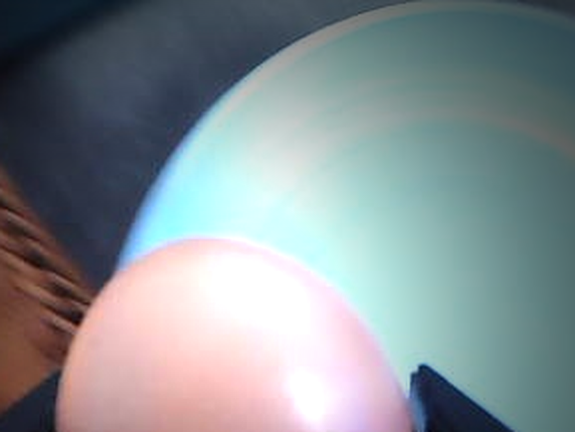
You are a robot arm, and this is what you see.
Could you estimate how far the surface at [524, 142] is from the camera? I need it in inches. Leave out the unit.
10.3
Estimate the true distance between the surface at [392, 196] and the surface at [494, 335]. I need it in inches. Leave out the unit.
2.0
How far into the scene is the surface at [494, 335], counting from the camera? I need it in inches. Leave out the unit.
10.4
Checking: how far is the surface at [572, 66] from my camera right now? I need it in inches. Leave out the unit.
9.9
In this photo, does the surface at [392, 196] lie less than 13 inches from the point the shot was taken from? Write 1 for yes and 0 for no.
1
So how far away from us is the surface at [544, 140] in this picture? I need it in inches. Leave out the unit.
10.4
